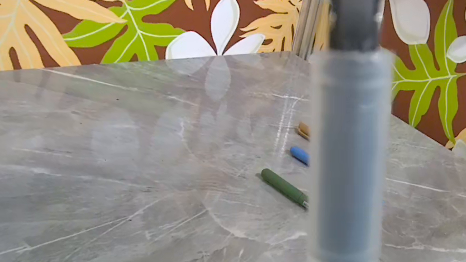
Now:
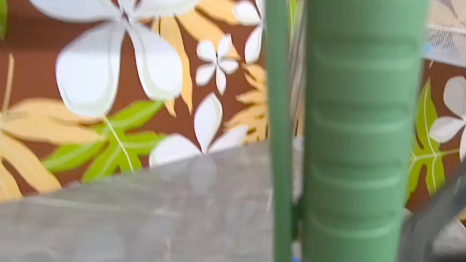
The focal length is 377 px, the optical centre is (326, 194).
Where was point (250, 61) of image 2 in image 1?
out of view
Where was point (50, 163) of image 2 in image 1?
[71, 38]
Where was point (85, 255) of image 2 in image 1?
[104, 122]
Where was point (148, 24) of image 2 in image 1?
out of view
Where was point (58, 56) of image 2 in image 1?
out of view
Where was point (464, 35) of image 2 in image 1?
out of view
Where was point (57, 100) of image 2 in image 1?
out of view
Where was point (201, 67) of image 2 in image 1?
out of view
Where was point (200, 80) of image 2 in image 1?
out of view
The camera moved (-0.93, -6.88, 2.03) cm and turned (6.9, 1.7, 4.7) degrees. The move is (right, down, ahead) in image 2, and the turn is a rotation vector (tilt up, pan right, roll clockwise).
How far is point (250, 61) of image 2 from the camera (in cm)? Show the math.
Same point in image 1: out of view, so can't triangulate
Depth by eye ≈ 72.6 cm
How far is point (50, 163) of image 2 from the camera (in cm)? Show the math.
Same point in image 1: (71, 38)
Lens distortion: small, but non-square pixels can throw off triangulation
Depth by eye ≈ 50.5 cm
